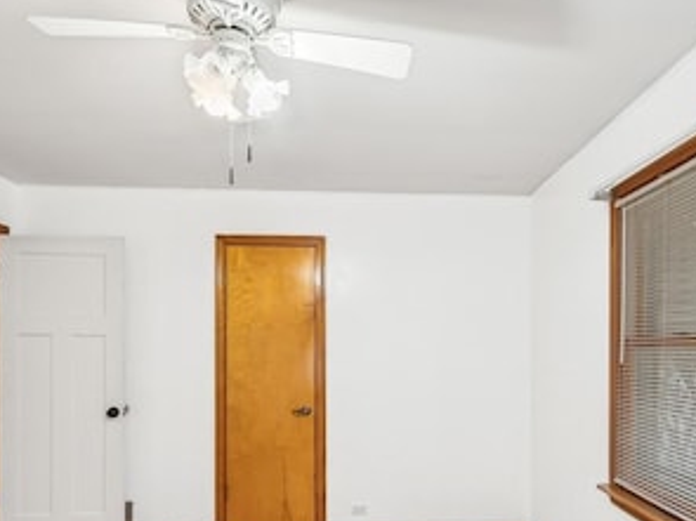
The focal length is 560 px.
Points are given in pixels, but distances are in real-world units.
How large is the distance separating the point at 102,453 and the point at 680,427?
11.1 ft

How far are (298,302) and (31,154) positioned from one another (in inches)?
68.5

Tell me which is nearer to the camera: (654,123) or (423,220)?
(654,123)

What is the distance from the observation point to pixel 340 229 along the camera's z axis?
402 cm

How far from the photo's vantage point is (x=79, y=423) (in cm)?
372

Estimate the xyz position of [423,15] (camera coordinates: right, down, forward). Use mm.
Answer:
(256, -756, 1887)

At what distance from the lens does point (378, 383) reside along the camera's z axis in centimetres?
385

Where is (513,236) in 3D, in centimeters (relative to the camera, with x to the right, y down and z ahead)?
(120, -14, 396)

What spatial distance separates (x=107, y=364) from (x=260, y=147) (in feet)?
5.82

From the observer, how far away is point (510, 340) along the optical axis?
3.84m

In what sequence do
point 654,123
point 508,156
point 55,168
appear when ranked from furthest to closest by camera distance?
1. point 55,168
2. point 508,156
3. point 654,123

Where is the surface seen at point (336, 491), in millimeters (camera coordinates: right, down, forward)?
(-67, 1621, 3731)

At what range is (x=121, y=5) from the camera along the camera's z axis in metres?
1.94

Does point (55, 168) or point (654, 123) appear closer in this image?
point (654, 123)

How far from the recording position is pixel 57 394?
12.3ft

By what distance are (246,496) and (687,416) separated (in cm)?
289

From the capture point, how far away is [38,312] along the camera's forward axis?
3.81 m

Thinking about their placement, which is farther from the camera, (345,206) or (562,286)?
(345,206)

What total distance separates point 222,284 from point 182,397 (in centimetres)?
82

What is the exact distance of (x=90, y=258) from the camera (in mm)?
3850

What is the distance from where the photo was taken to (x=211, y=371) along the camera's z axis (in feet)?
12.8

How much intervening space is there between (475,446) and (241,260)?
209cm

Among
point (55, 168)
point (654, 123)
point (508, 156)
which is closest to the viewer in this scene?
point (654, 123)
